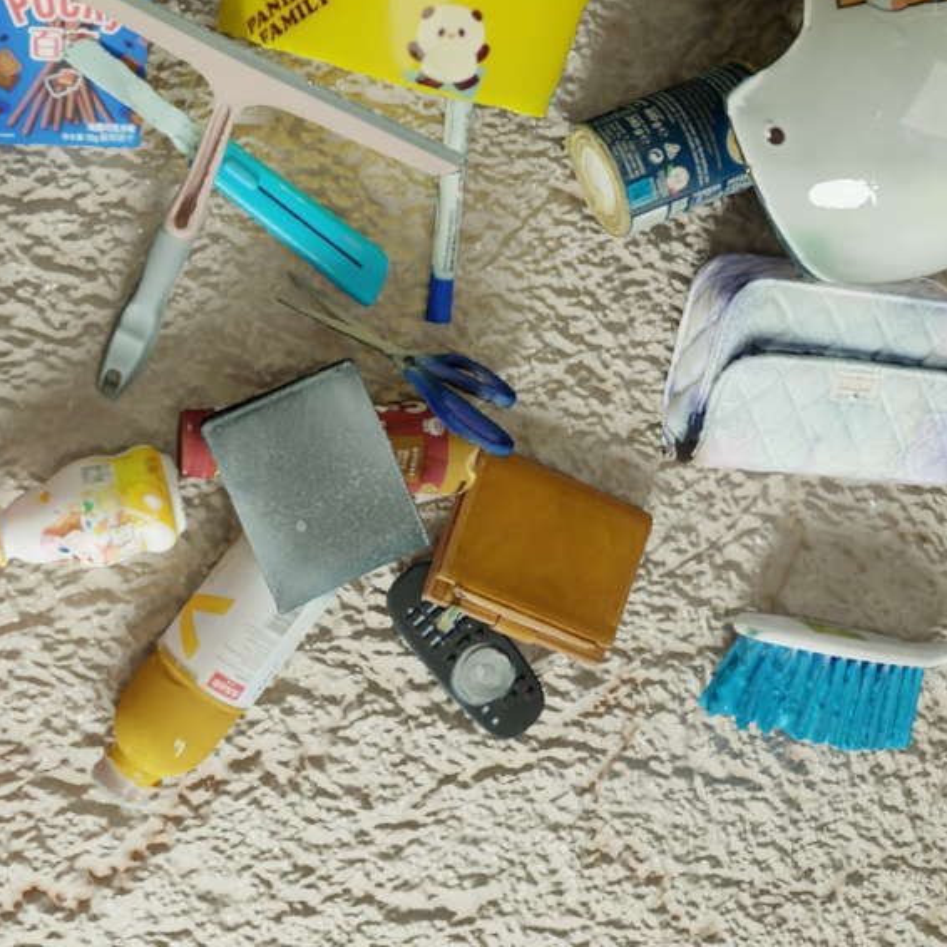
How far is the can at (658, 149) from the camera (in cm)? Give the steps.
Edge pixels: (566, 146), (751, 73)
Physical span across the line of sight: about 12.0 cm
Span in pixels = sqrt((751 - 566)^2 + (146 - 73)^2) = 199 px
Focal length: about 1540 px
Depth = focal length * physical span / span in pixels = 1540 * 12.0 / 199 = 92.9 cm
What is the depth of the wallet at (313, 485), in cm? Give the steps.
Edge pixels: (271, 390), (356, 579)
Physical span across the line of sight: about 11.8 cm
Span in pixels = sqrt((356 - 271)^2 + (579 - 390)^2) = 207 px
Depth = focal length * physical span / span in pixels = 1540 * 11.8 / 207 = 87.8 cm
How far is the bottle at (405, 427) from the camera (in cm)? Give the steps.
Edge pixels: (177, 429), (478, 457)
Physical span across the line of sight: about 17.9 cm
Span in pixels = sqrt((478 - 177)^2 + (457 - 429)^2) = 302 px
Depth = focal length * physical span / span in pixels = 1540 * 17.9 / 302 = 91.3 cm
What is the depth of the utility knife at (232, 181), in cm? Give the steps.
Edge pixels: (64, 53), (383, 285)
Physical span across the line of sight: about 22.2 cm
Span in pixels = sqrt((383 - 64)^2 + (285 - 53)^2) = 394 px
Depth = focal length * physical span / span in pixels = 1540 * 22.2 / 394 = 86.8 cm
